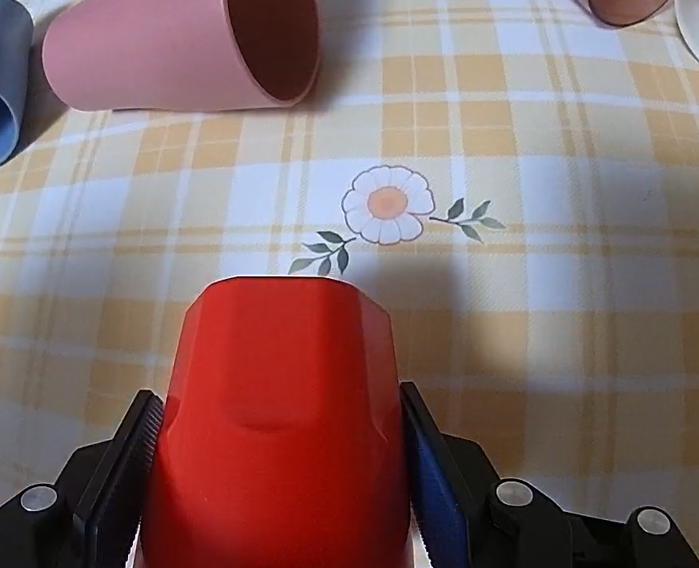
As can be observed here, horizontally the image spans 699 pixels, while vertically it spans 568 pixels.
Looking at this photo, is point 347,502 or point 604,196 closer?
point 347,502

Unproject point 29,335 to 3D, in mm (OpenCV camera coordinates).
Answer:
(-135, 22, 179)

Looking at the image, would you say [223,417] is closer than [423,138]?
Yes

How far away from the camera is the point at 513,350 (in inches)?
5.68

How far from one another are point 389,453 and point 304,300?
0.115ft

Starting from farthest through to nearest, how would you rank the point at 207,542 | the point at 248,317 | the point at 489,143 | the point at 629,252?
the point at 489,143
the point at 629,252
the point at 248,317
the point at 207,542

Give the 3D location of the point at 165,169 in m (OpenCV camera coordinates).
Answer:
(-0.074, -0.047, 0.189)

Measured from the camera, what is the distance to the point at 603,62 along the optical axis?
0.168 metres

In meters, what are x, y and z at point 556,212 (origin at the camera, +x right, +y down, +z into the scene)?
(0.070, -0.023, 0.155)

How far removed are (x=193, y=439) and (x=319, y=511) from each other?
0.026 metres

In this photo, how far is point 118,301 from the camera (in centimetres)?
17.5

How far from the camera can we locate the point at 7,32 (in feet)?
0.657

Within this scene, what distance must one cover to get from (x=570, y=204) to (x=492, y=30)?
0.274ft

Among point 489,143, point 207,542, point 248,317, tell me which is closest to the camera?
point 207,542

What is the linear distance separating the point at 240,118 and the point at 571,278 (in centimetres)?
13.8

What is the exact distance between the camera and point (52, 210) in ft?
0.646

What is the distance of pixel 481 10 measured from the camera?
0.610 ft

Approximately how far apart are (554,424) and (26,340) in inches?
8.01

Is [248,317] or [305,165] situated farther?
[305,165]

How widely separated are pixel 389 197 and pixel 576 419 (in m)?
0.094

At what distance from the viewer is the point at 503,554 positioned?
6.8 cm

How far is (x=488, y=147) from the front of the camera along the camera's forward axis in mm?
166

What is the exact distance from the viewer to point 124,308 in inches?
6.82
